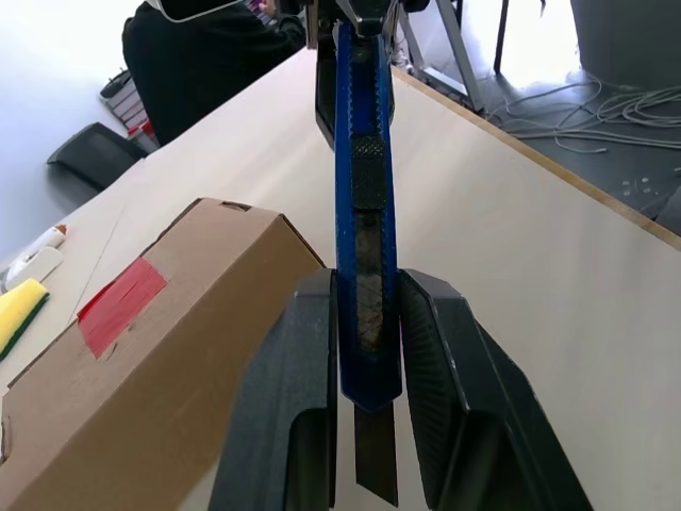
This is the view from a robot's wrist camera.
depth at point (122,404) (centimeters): 14
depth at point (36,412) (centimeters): 16
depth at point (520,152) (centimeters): 28
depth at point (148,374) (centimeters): 15
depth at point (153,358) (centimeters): 15
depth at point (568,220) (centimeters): 22
